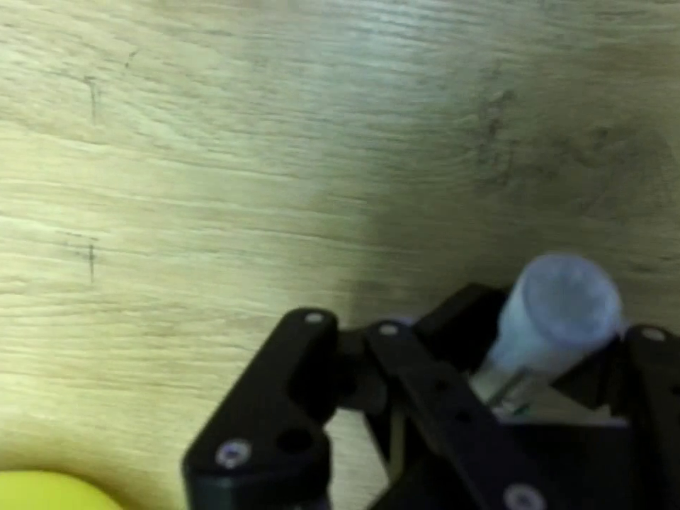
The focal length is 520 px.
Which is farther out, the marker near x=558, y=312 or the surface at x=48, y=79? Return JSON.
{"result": "surface at x=48, y=79"}
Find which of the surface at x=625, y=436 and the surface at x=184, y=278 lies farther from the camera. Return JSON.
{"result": "surface at x=184, y=278"}
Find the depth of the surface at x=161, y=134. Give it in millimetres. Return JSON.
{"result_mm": 194}
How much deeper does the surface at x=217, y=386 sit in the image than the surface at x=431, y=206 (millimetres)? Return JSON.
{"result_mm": 38}
